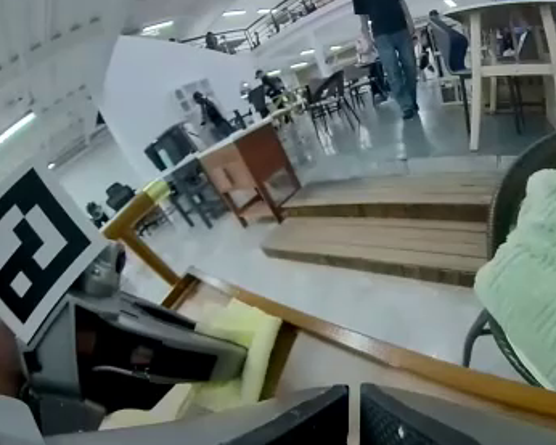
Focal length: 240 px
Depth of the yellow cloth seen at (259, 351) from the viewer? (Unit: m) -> The camera is 0.170 metres from the yellow cloth seen at (259, 351).
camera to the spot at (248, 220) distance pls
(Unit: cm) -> It's about 240.0 centimetres away.
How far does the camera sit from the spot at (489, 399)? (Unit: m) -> Roughly 0.065 metres from the viewpoint.
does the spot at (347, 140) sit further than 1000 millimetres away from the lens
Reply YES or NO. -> YES.
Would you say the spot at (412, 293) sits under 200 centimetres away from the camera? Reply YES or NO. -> YES.
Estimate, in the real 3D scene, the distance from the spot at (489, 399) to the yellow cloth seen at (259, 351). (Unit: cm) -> Somewhere around 15.5 centimetres.
